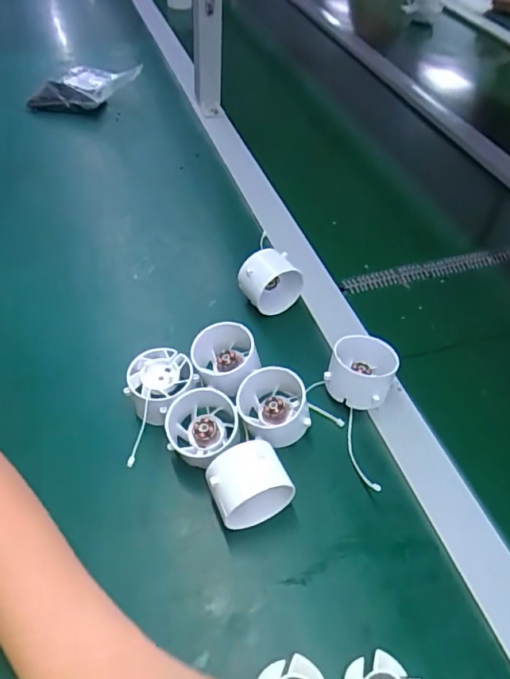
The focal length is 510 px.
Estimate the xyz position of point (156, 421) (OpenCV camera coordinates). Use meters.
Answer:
(-0.074, 0.062, 0.383)

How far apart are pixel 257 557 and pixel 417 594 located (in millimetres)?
101

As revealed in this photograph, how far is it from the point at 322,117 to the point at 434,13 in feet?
1.04

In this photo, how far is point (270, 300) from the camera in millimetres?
465

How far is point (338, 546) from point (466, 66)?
138.2 centimetres

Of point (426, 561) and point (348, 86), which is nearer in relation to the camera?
point (426, 561)

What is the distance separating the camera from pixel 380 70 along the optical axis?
3.651 feet

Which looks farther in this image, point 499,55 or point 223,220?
point 499,55

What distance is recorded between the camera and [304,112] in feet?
4.06

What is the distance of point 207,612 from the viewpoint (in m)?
0.31

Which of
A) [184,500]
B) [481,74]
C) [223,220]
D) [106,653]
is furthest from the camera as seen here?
[481,74]

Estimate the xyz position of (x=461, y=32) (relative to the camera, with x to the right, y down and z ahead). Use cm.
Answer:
(48.1, -71.6, 118.5)

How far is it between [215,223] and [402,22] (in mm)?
860

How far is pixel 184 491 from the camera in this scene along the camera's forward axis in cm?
36.0

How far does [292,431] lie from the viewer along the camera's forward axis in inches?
14.53

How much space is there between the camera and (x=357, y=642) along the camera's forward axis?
0.30 m

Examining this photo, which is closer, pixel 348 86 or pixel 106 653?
pixel 106 653

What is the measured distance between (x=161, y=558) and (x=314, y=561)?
0.10 m

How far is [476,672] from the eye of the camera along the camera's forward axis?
290 millimetres

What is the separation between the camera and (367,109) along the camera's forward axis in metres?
1.21

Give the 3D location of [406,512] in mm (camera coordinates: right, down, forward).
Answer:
(104, 119, 348)

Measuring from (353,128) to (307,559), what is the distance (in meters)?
1.15

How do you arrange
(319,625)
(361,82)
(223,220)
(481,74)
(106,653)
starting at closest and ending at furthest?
1. (106,653)
2. (319,625)
3. (223,220)
4. (361,82)
5. (481,74)
